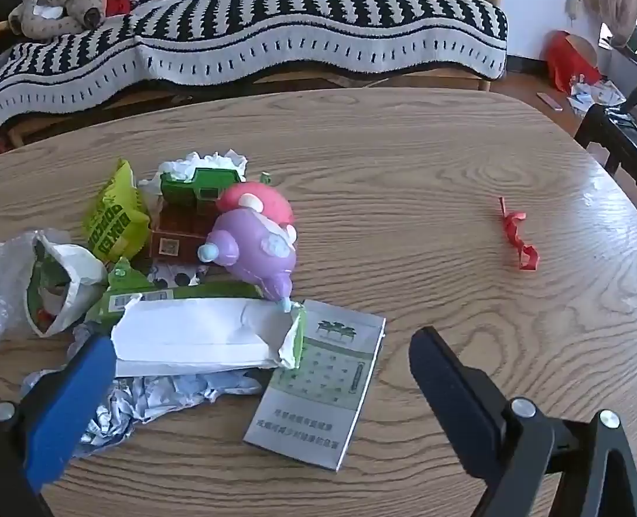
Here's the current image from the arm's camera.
- Where along the depth axis is the point at (x=537, y=343), counting from the camera? In cm, please.
- about 23.0 cm
- Where along the depth axis is the flat grey-green box located at (x=319, y=389), counting from the camera? In cm, please.
- about 19.7 cm
- Where along the depth axis is the red ribbon scrap located at (x=519, y=237), counting from the camera? In cm, please.
- about 29.5 cm
- Where along the depth axis is the point at (x=69, y=189), counting from the camera? In cm, please.
- about 34.1 cm
- Where along the depth axis is the point at (x=496, y=364), counting from the camera? In cm, please.
- about 22.2 cm
- Where along the depth axis is the point at (x=332, y=295), counting from the camera? In cm, please.
- about 26.0 cm
- what depth is the point at (x=436, y=34) at
In cm, please.
- about 80.8 cm
- Which is at less depth: the point at (x=383, y=123) or the point at (x=360, y=392)?
- the point at (x=360, y=392)
